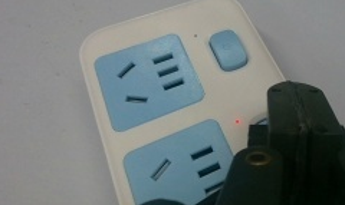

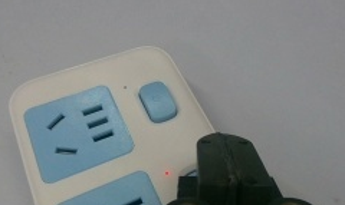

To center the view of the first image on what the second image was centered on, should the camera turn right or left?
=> right
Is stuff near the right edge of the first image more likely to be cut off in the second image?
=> no
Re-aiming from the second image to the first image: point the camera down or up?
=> down
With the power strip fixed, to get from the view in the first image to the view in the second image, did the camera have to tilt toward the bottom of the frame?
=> no
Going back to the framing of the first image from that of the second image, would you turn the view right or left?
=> left
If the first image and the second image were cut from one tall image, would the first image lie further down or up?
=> down
